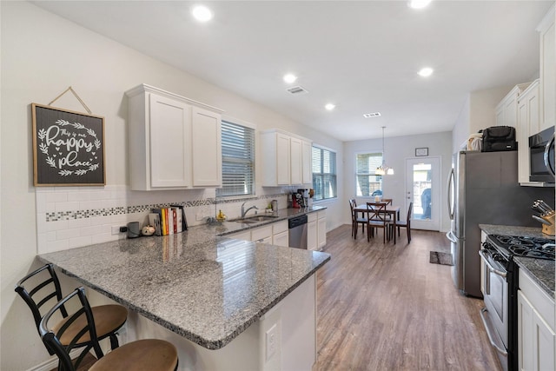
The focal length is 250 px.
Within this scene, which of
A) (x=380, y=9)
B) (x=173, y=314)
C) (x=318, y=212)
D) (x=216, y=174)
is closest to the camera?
(x=173, y=314)

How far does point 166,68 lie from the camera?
2742 mm

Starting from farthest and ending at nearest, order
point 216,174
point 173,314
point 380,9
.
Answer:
point 216,174, point 380,9, point 173,314

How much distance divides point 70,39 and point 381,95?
370 centimetres

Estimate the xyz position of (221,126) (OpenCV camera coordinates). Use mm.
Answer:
(-736, -764, 3201)

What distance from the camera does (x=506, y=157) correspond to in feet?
8.80

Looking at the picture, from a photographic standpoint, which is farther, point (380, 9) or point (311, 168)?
point (311, 168)

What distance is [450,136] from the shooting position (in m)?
6.53

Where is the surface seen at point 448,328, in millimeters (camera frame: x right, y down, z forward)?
(1619, 1360, 2348)

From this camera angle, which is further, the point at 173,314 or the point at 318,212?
the point at 318,212

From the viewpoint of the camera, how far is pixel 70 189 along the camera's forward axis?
201cm

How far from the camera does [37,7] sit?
186 cm

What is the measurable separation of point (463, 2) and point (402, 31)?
17.4 inches

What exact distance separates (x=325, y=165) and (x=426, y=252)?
3.19 m

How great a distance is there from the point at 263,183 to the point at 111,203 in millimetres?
2311

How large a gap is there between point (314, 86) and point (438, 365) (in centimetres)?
321

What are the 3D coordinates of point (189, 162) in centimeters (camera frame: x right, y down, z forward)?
(-95, -25, 267)

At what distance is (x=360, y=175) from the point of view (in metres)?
7.86

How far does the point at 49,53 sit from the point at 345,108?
390 centimetres

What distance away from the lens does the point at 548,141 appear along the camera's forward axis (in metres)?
1.87

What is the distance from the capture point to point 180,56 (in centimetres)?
260

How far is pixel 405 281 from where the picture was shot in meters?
3.45
